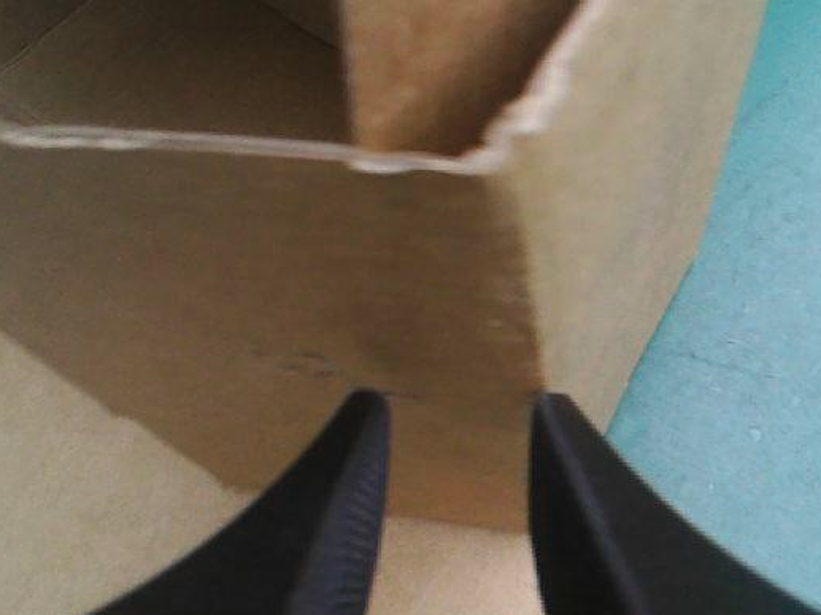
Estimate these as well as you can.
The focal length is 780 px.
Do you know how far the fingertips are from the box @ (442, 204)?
Approximately 0.049 metres.
